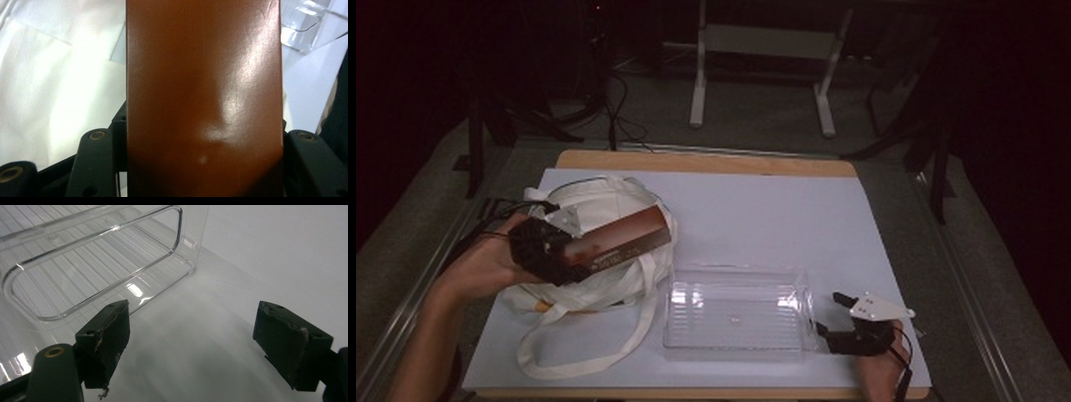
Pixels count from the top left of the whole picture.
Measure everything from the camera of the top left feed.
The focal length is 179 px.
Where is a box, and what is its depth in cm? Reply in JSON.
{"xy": [203, 91], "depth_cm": 6.8}
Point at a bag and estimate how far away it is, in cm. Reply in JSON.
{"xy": [52, 91], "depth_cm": 22.0}
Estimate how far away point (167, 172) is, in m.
0.069
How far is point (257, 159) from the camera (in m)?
0.068
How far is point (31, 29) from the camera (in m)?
0.205
